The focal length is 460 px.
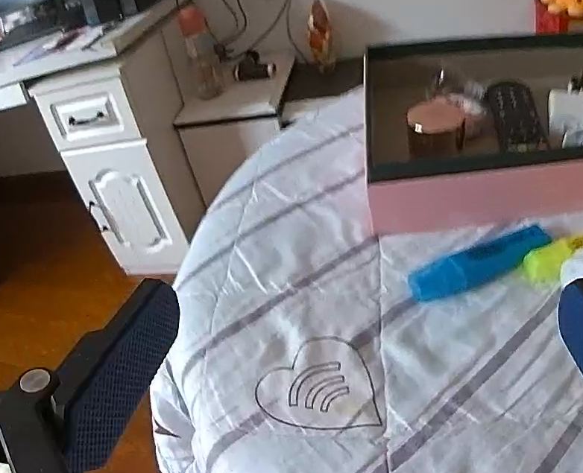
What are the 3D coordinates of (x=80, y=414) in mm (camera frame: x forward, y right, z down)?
(73, -38, 33)

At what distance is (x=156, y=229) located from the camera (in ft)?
4.121

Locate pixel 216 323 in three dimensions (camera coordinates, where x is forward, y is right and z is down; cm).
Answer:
(28.9, -4.8, 5.6)

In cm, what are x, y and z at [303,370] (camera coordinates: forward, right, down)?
(25.1, 0.5, 7.5)

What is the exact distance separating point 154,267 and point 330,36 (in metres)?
0.875

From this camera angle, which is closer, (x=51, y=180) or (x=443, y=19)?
(x=443, y=19)

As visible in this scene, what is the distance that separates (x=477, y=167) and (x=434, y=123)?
60mm

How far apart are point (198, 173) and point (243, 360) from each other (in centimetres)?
109.1

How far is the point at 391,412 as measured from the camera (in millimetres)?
220

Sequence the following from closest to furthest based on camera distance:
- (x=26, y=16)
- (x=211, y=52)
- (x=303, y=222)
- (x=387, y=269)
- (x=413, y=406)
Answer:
(x=413, y=406) → (x=387, y=269) → (x=303, y=222) → (x=211, y=52) → (x=26, y=16)

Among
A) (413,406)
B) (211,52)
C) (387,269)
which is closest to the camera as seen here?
(413,406)

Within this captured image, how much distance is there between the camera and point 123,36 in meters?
0.927

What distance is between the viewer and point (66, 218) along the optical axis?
172.4 cm

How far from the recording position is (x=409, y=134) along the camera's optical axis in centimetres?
33.1

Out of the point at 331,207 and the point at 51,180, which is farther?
the point at 51,180

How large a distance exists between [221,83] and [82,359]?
1262 mm

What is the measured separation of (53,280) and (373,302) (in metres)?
1.483

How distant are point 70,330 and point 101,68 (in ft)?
2.586

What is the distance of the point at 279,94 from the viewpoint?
117.6cm

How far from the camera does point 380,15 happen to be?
1264mm

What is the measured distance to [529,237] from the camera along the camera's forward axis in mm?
271

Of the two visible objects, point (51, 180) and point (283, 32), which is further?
point (51, 180)

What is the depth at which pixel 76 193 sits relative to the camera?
1839 millimetres
